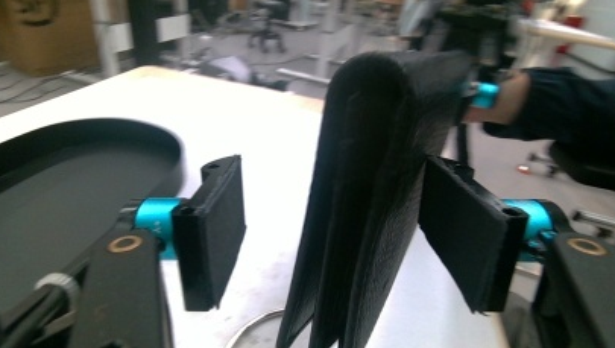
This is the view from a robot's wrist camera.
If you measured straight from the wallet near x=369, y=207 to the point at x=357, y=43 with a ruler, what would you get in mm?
3697

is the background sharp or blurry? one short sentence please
the background is pretty blurry.

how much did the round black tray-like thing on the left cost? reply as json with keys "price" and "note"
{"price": null, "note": "can't tell the price from a photo"}

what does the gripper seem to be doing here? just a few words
gripping a folded black item

